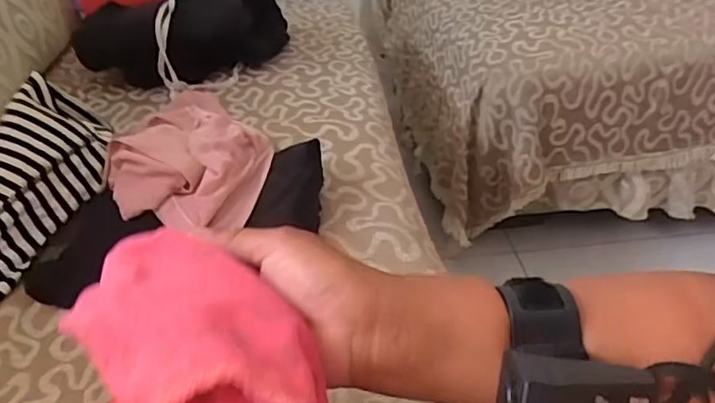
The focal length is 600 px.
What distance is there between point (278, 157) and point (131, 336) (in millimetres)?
396

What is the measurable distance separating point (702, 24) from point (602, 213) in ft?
1.207

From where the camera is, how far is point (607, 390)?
0.269 meters

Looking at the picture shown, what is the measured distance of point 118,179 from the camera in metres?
0.612

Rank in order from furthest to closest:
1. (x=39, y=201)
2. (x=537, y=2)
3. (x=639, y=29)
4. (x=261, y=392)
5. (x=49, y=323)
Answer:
(x=537, y=2) > (x=639, y=29) > (x=39, y=201) > (x=49, y=323) > (x=261, y=392)

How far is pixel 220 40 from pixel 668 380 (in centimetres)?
78.1

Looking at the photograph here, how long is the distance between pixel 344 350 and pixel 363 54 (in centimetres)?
75.3

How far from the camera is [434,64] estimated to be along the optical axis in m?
1.179

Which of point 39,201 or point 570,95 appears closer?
point 39,201

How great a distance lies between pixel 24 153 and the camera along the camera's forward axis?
23.84 inches

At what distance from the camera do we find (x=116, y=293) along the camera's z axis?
320 millimetres

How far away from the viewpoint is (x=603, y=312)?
1.027 ft

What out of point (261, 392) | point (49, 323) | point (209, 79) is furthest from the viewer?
point (209, 79)

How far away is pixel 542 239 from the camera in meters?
1.200

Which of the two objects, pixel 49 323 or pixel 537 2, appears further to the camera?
pixel 537 2

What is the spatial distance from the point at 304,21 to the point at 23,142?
60.0cm

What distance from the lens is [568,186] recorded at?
1105 millimetres

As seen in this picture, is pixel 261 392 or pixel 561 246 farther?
pixel 561 246

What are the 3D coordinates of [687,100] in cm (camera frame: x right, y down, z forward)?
(55.8, -17.1, 102.6)

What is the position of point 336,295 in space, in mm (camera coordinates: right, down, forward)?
(-11, 48, 309)

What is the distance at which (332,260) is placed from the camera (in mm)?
325

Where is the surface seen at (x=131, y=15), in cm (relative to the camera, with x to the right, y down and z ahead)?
(-33.7, -27.8, 90.6)

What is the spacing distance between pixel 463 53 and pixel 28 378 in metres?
0.852
